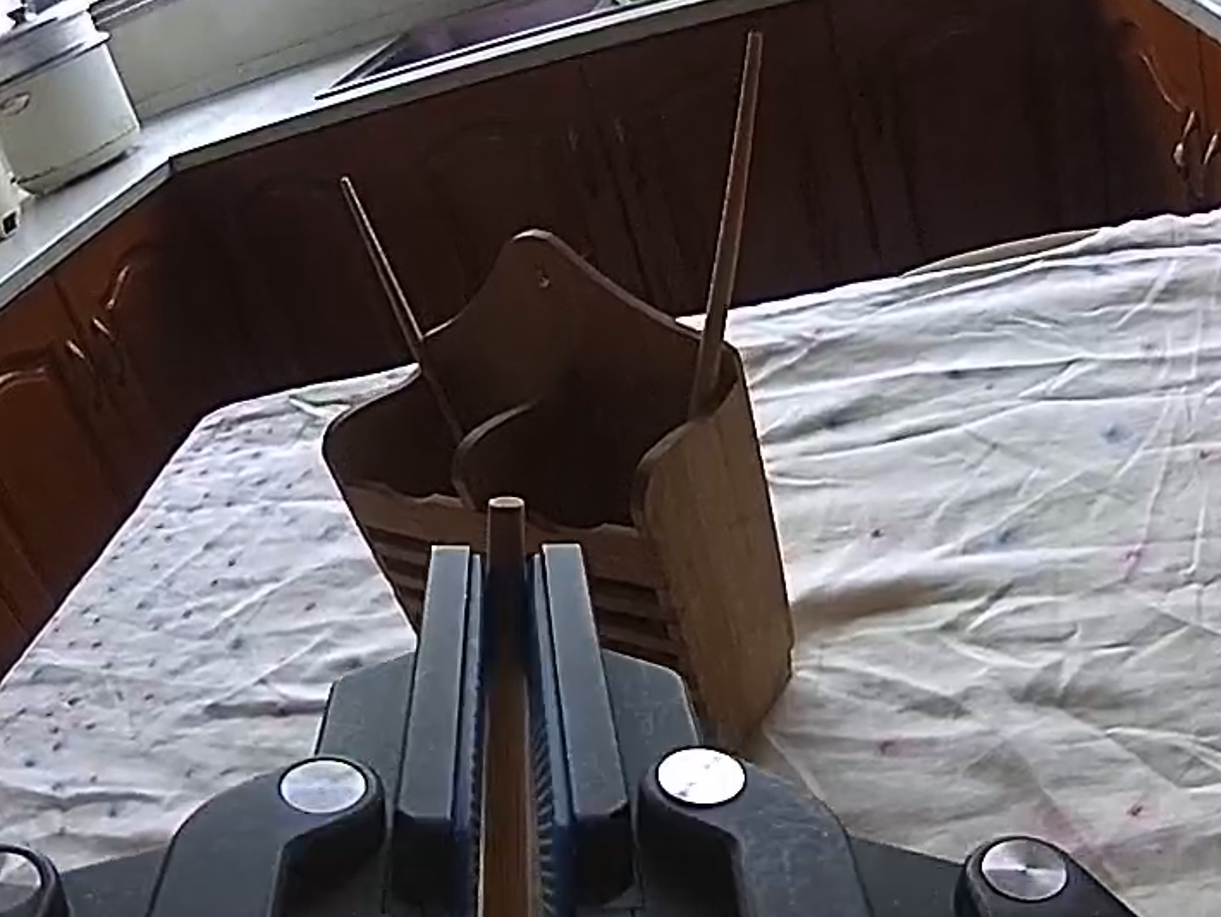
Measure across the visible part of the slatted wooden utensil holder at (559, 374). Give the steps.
Real span: about 18.0 cm
Edges: (405, 380), (792, 624)
Span in pixels = sqrt((792 - 405)^2 + (624 - 380)^2) = 457 px
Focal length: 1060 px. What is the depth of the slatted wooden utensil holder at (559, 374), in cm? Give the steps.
Distance = focal length * real span / span in pixels = 1060 * 18.0 / 457 = 41.8 cm
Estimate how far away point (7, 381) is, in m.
1.319
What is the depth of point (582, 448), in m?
0.375
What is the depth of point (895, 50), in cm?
133.2
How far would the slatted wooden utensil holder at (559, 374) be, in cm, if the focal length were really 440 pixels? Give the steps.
Distance = focal length * real span / span in pixels = 440 * 18.0 / 457 = 17.3 cm
